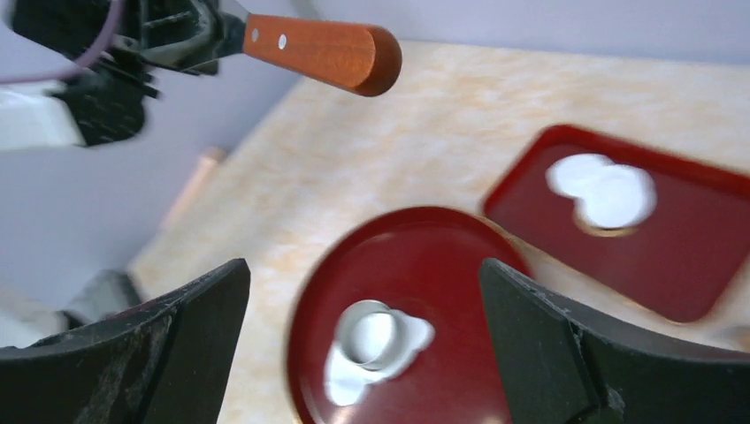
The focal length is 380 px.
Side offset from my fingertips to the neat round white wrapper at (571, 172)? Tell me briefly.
It's 0.238 m to the right.
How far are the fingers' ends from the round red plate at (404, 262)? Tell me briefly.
The round red plate is 0.341 m away.
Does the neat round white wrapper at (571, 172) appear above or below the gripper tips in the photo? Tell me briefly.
The neat round white wrapper at (571, 172) appears above the gripper tips in the photo.
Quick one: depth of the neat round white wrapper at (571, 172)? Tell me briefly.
It's 0.452 m away.
